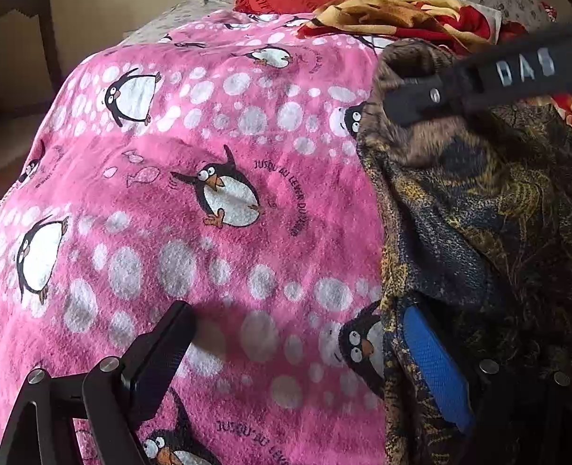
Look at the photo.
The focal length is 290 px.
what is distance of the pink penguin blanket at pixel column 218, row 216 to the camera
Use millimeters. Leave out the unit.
138
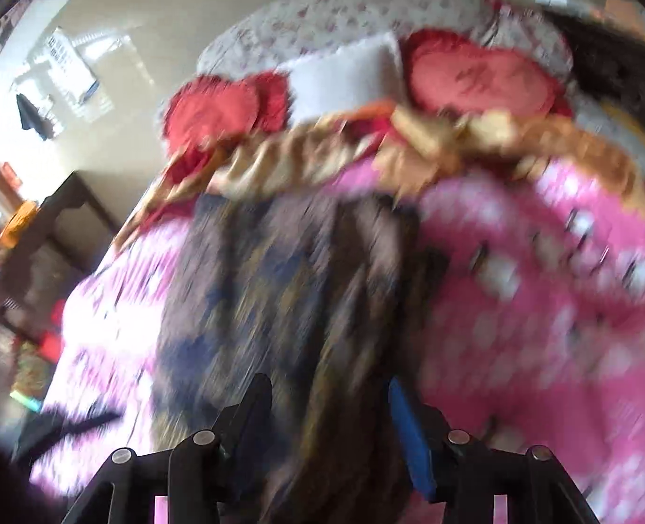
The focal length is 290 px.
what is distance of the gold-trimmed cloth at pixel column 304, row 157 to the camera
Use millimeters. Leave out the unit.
345
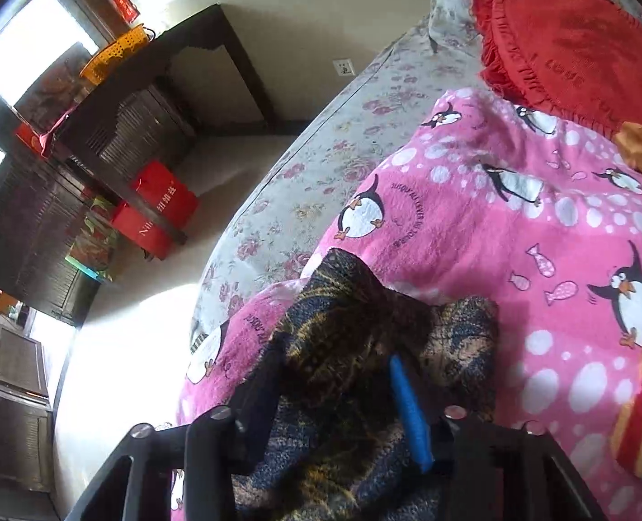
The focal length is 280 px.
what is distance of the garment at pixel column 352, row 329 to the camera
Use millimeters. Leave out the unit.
111
